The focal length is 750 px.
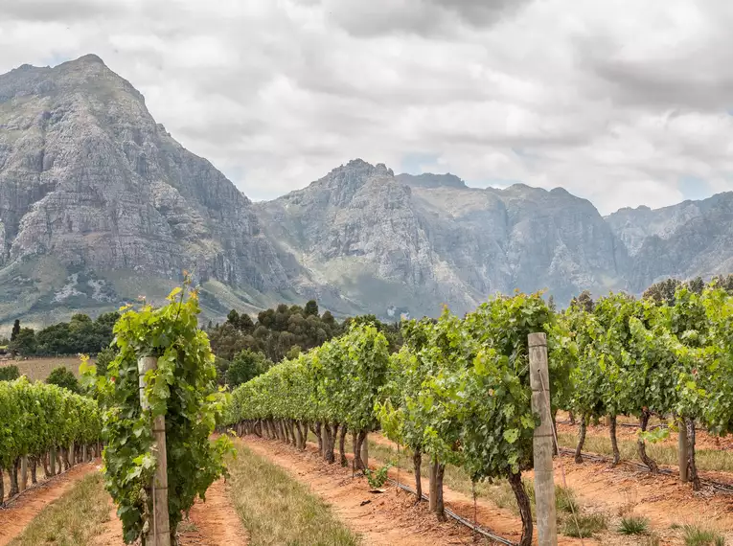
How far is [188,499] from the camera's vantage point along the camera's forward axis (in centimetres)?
1270

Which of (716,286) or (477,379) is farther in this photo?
(716,286)

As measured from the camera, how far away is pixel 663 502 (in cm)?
1780

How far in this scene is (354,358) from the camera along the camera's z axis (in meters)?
27.9

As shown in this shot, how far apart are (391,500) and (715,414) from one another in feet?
32.6

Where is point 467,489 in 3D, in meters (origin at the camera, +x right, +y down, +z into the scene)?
(3.09, 6.66, 22.95)

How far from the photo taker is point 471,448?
1388 centimetres

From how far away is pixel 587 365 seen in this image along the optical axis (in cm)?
2405

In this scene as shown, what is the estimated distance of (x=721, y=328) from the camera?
1588 cm

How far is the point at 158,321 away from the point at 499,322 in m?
6.08

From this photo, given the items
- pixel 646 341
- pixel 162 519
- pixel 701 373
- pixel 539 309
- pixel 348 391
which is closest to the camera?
pixel 162 519

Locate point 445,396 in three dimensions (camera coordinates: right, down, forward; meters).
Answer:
(1.52, 2.38, 14.47)

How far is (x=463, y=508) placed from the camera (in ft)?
65.1

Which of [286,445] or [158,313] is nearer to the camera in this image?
[158,313]

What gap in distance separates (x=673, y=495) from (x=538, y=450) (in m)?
8.98

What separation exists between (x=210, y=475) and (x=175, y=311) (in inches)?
125

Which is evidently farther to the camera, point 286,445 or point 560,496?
point 286,445

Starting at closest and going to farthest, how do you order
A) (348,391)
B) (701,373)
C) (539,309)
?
(539,309)
(701,373)
(348,391)

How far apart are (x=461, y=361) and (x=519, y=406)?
2370mm

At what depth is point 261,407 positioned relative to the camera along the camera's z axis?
5822cm

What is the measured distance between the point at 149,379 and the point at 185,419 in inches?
60.5

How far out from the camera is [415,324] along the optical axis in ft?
79.5

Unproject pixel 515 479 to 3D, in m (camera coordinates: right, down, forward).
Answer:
(2.68, 3.71, 13.42)
